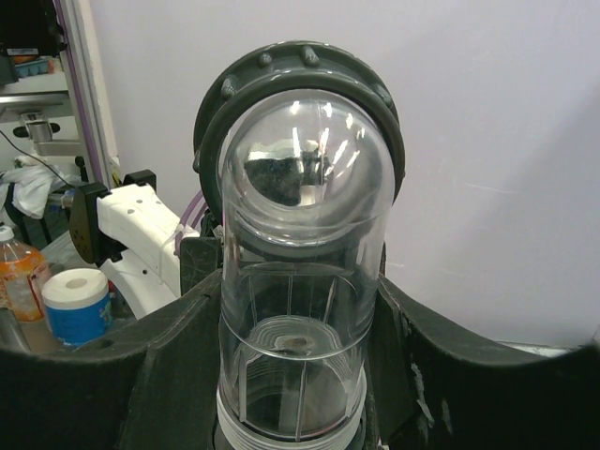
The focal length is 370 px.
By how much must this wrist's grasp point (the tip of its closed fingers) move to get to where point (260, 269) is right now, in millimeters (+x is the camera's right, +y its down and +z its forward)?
(-10, -8, -49)

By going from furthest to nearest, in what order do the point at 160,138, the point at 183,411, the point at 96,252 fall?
the point at 160,138, the point at 96,252, the point at 183,411

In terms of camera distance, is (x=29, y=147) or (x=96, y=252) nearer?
(x=96, y=252)

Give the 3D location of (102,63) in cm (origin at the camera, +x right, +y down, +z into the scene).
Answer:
(-33.5, -28.1, 61.7)

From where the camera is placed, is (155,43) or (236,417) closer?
(236,417)

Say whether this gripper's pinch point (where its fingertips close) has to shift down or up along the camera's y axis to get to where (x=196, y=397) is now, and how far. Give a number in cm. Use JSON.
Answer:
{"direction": "down", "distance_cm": 2.6}

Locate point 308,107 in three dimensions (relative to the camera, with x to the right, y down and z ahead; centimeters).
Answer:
(0.2, -3.2, 9.7)

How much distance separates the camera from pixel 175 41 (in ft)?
1.951

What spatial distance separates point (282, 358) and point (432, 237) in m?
0.684

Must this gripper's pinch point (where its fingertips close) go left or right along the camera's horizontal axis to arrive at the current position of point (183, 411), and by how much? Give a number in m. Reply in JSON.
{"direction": "left", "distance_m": 0.027}

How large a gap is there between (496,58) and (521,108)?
9.6cm

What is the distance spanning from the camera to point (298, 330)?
103mm

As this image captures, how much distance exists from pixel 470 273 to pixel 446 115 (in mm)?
333

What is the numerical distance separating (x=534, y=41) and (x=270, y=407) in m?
0.685

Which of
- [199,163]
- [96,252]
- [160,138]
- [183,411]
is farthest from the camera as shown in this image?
[160,138]

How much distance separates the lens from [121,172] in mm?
702

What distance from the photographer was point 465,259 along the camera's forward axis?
2.458ft

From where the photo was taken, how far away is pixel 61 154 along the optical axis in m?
0.766

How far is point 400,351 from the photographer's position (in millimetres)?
90

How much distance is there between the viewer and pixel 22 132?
725 mm

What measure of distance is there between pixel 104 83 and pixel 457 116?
0.611 m

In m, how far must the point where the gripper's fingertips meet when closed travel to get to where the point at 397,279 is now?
0.674

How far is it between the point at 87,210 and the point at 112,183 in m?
0.297

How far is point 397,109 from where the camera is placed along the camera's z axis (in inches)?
24.70

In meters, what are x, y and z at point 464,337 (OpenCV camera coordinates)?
(0.035, 0.024, 0.079)

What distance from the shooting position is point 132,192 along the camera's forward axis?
1.410ft

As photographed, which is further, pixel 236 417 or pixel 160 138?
pixel 160 138
